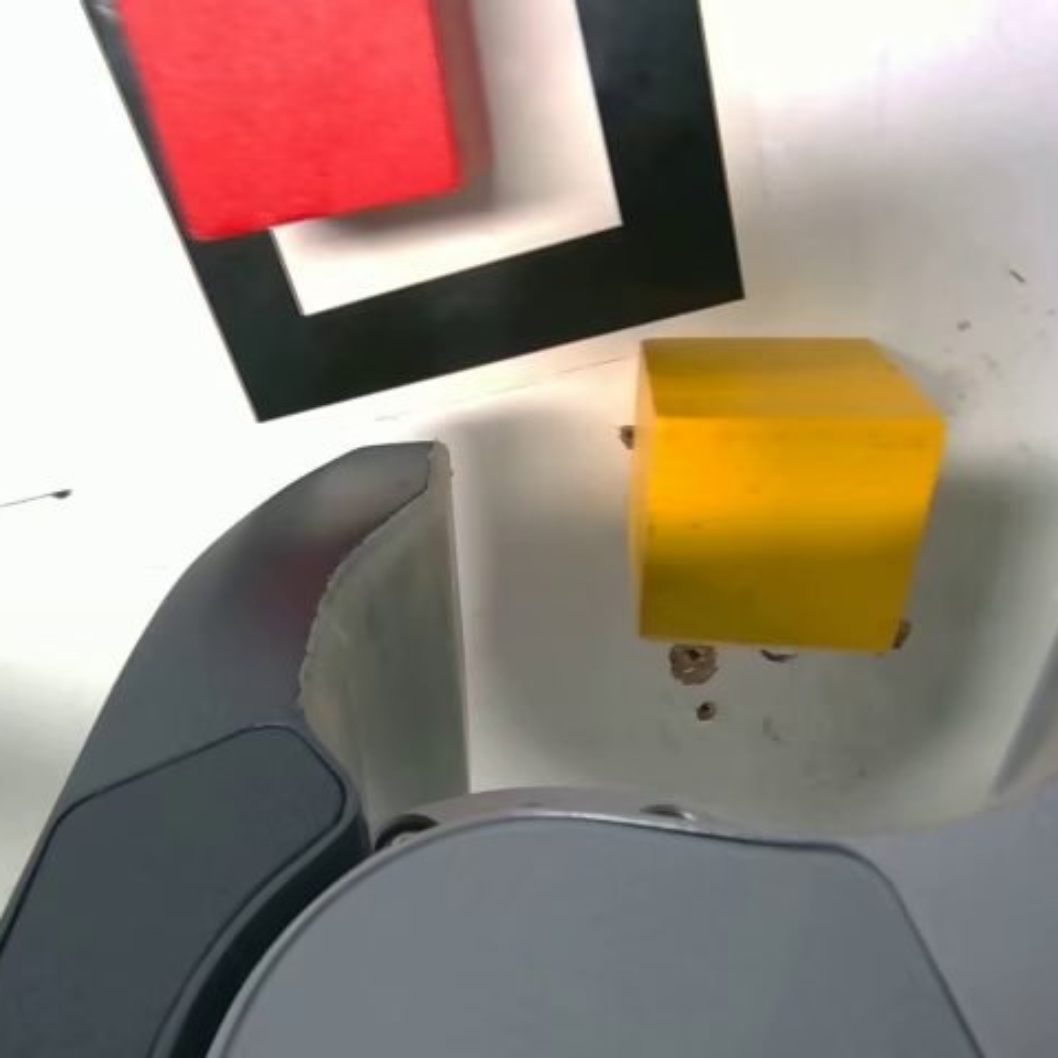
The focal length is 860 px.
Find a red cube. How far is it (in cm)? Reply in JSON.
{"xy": [305, 109], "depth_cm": 11.0}
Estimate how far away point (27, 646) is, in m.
0.22
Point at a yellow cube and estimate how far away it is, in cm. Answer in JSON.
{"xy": [785, 457], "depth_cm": 12.1}
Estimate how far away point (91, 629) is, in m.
0.21
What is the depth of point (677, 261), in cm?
15.1
